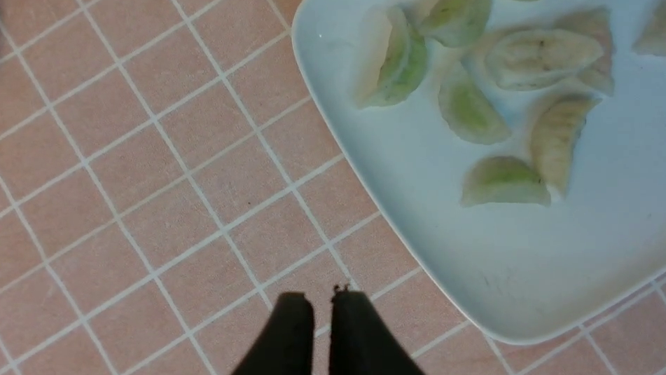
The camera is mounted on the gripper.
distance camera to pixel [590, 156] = 14.2 inches
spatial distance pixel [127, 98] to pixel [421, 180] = 7.0 inches
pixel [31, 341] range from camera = 14.1 inches
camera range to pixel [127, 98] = 14.5 inches
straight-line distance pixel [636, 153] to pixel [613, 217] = 1.5 inches
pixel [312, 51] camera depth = 13.8 inches
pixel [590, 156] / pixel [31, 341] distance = 13.1 inches
